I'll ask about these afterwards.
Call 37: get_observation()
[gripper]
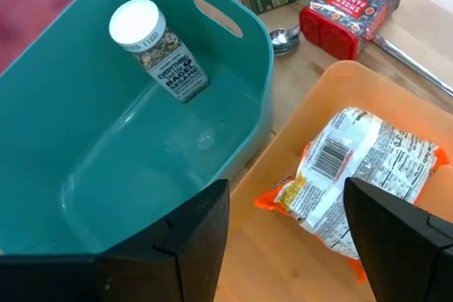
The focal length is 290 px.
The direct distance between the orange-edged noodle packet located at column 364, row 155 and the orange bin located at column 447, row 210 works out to 3.8 inches.
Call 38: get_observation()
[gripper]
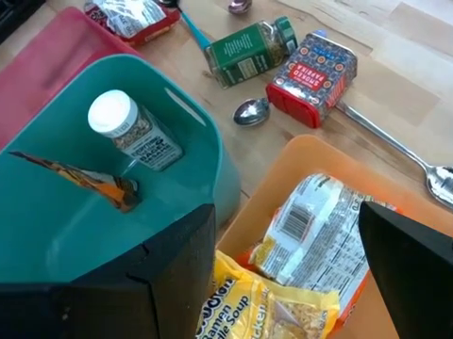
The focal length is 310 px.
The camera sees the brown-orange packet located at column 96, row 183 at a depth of 11.7 inches.
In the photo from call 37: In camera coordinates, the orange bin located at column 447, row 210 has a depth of 10.0 inches.
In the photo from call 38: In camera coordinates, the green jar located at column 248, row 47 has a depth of 14.0 inches.
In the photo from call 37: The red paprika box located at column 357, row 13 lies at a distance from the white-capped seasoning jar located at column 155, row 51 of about 7.4 inches.
